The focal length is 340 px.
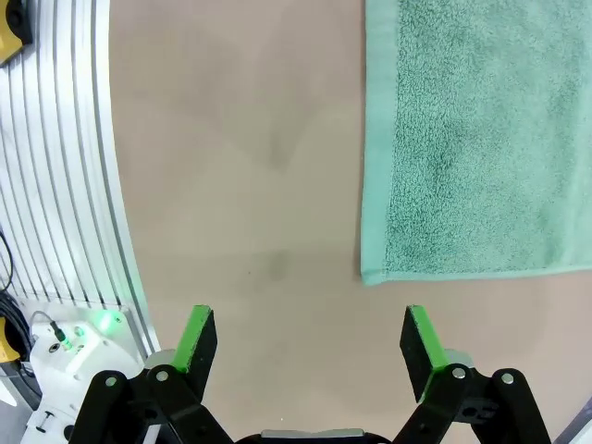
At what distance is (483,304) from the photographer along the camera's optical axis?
23.7cm

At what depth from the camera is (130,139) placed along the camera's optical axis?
18.6cm

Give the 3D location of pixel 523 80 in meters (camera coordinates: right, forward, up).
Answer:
(0.142, 0.164, 0.094)

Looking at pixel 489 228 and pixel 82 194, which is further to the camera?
pixel 82 194

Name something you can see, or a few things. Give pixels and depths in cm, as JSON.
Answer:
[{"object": "towel", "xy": [481, 139], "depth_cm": 18.2}]

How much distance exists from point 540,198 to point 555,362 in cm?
22.1

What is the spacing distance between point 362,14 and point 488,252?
180 millimetres

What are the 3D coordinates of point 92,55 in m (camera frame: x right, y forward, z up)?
(-0.223, 0.282, 0.188)

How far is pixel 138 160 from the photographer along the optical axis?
0.631 ft

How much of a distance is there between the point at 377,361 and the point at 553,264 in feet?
0.561

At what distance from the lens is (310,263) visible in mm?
221

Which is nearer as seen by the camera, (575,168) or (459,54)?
(459,54)

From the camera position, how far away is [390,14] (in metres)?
0.154

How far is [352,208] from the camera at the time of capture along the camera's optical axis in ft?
0.672

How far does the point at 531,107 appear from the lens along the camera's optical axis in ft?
0.560

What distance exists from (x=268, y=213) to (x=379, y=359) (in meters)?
0.156

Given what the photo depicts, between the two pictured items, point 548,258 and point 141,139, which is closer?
point 141,139

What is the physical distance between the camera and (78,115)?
310mm
